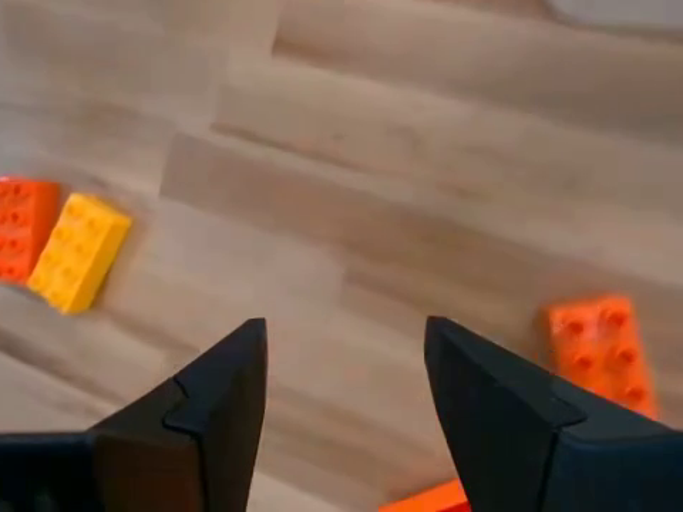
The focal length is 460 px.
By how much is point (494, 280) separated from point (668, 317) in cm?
7.6

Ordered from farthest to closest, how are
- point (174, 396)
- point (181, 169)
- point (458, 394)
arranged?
point (181, 169) → point (458, 394) → point (174, 396)

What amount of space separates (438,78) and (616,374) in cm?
15.9

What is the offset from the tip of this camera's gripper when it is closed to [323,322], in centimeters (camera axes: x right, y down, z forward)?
(-1.2, 1.7, 13.8)

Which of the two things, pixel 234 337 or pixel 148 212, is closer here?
pixel 234 337

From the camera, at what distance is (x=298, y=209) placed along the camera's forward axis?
0.25m

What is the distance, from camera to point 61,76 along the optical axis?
27.5 centimetres

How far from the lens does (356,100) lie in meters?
0.24

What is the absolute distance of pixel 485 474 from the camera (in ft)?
0.26

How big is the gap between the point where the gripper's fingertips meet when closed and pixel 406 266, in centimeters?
13.5

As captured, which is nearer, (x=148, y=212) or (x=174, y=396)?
(x=174, y=396)

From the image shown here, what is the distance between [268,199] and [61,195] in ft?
0.45

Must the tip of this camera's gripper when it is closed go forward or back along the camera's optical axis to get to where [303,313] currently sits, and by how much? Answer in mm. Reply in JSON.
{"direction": "forward", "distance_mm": 140}

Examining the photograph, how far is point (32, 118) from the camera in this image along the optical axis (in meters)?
0.28

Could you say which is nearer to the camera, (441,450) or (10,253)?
(441,450)

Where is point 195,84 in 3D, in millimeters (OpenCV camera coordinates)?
(-84, -99, 259)

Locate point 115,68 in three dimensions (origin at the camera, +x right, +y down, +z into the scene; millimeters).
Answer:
(-137, -113, 268)

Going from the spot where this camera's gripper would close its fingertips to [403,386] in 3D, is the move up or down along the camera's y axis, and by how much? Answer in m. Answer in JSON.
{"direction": "down", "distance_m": 0.048}

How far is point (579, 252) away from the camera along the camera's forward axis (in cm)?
22.6

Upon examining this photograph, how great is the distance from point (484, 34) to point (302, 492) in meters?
0.26

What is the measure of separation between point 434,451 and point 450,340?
17.0 centimetres

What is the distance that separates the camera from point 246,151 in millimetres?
254

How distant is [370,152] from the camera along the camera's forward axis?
242 millimetres

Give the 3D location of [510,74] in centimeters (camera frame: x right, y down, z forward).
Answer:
(8.1, -8.8, 23.0)

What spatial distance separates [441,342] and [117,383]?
0.24 meters

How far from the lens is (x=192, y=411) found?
0.06 m

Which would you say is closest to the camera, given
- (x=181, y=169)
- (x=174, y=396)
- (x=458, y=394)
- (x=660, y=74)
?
(x=174, y=396)
